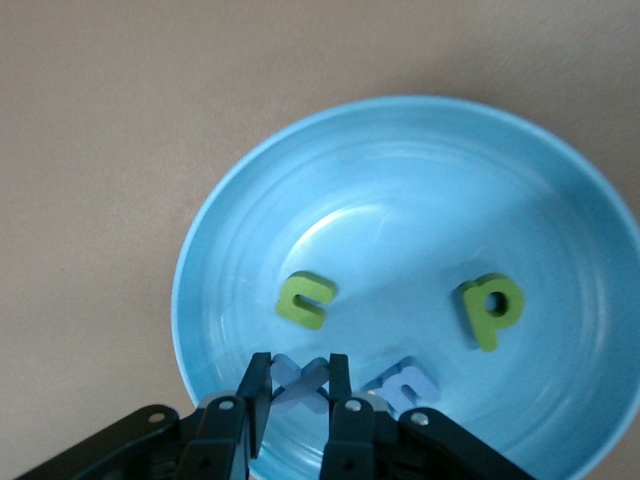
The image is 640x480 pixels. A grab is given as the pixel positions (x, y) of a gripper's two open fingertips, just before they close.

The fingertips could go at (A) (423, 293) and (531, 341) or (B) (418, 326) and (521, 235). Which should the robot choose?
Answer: A

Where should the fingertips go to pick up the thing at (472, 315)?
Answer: [[442, 321], [548, 294]]

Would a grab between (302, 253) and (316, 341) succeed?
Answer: Yes

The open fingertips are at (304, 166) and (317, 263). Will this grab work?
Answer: No

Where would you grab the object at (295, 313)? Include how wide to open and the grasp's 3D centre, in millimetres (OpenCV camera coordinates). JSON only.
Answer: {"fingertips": [[261, 279], [351, 315]], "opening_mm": 46, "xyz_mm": [-8, 25, 185]}

